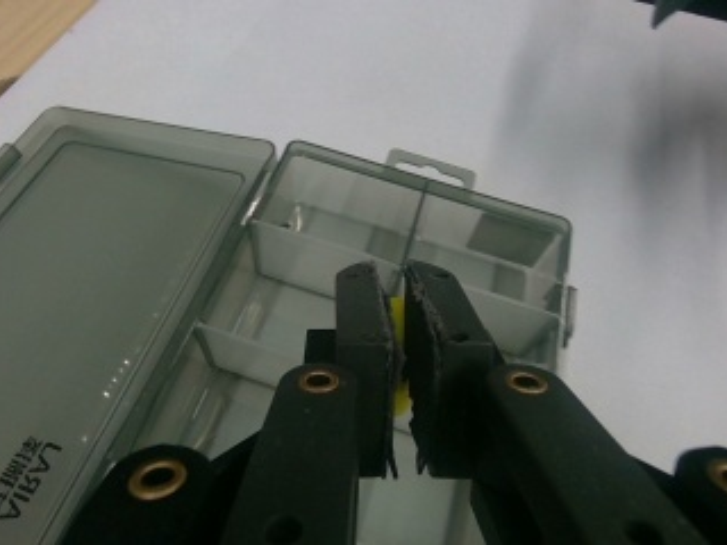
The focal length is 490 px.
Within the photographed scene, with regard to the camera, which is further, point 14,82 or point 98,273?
point 14,82

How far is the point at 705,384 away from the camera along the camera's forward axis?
232 millimetres

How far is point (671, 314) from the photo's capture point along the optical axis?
24.9 cm

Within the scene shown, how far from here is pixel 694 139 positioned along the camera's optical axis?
31.6 centimetres

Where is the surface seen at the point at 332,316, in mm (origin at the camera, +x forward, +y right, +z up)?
(227, -14, -20)

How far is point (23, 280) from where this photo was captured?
0.716 feet

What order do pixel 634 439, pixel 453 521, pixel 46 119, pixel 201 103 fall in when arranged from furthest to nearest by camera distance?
pixel 201 103 > pixel 46 119 > pixel 634 439 > pixel 453 521

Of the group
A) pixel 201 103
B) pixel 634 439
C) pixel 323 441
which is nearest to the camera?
pixel 323 441

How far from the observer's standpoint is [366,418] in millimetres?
80

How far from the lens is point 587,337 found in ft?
0.779

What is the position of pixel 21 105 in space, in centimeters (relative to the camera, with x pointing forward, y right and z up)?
(27.5, -19.7, 9.6)

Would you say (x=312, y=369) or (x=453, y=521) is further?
(x=453, y=521)

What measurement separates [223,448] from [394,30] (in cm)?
28.8

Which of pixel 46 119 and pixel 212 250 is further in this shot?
pixel 46 119

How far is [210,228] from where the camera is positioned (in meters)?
0.239

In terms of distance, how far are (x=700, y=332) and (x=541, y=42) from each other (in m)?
0.222

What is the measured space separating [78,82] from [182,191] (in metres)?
0.116

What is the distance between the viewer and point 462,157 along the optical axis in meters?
0.288

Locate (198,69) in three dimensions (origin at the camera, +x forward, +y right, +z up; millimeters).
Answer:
(304, -103, 127)

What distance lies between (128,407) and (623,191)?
28.0 cm

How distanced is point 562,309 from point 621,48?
259 mm

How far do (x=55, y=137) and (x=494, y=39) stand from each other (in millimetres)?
285

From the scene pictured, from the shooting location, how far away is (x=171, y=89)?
29.3 cm
